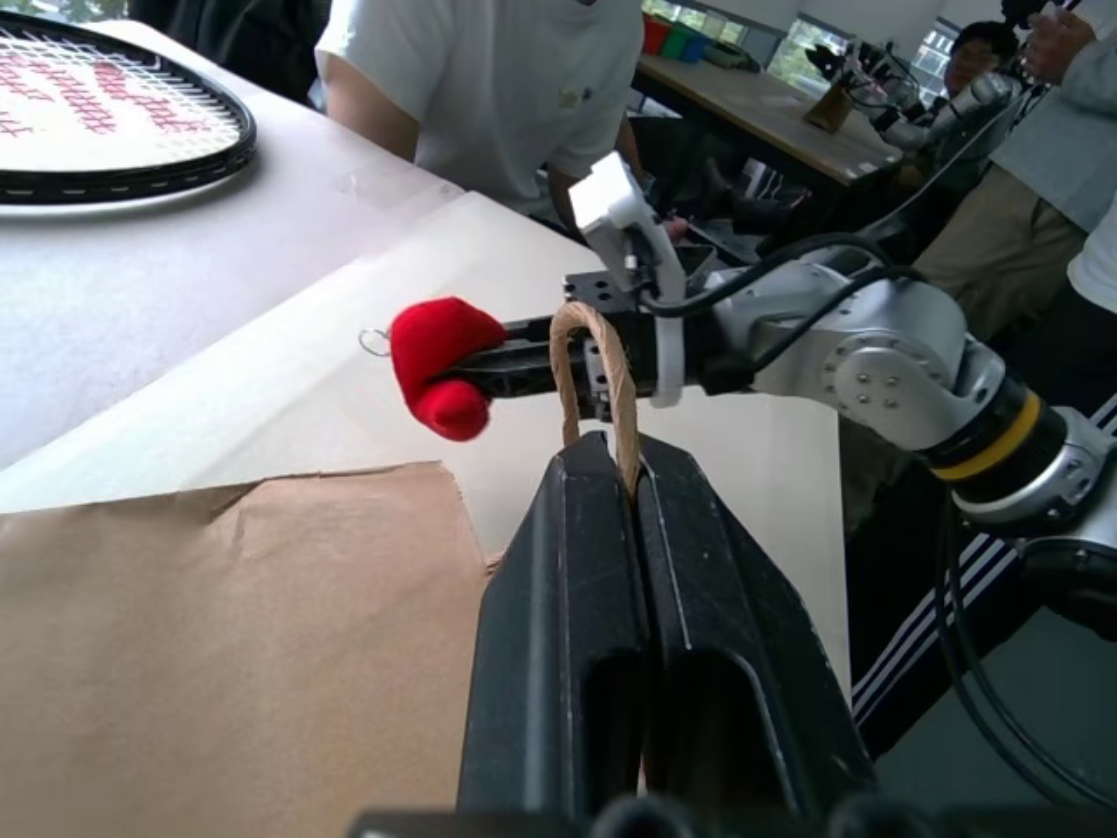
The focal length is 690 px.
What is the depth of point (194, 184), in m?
0.452
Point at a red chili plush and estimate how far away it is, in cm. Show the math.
Location: (437, 332)
Endpoints: (428, 426), (455, 299)
Span in the image = √((455 − 428)² + (426 − 299)²) = 130 px
Physical span ≈ 5.1 cm
Distance from the camera = focal length × physical span / span in the image = 690 × 5.1 / 130 = 27.1 cm
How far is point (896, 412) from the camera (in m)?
0.290
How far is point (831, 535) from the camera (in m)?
0.426
